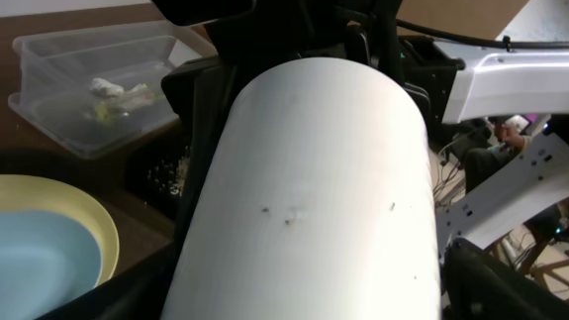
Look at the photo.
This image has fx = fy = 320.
To be horizontally centred in the photo, the light blue bowl near (49, 247) would need to move right.
Direction to move the gripper sideways, away from the yellow plate near (30, 192): right.
The vertical direction in the picture that takes the yellow plate near (30, 192) to the light blue bowl near (49, 247) is down.
